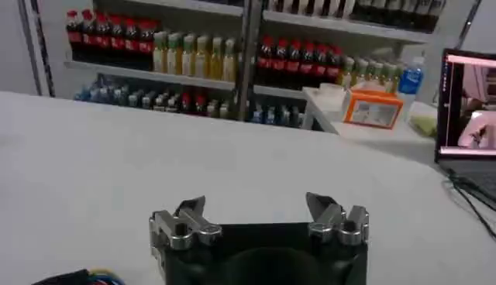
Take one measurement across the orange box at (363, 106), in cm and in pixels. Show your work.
True span ≈ 15.6 cm
Edge pixels: (343, 104), (399, 112)
Apparent span = √((399 - 343)² + (112 - 104)²) = 57 px
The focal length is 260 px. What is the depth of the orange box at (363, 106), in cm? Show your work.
Distance from the camera = focal length · true span / apparent span = 260 · 15.6 / 57 = 71.2 cm
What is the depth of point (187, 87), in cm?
151.6
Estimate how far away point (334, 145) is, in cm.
58.9
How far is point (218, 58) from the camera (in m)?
1.315
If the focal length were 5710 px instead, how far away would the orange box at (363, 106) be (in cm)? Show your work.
Distance from the camera = focal length · true span / apparent span = 5710 · 15.6 / 57 = 1562.7 cm
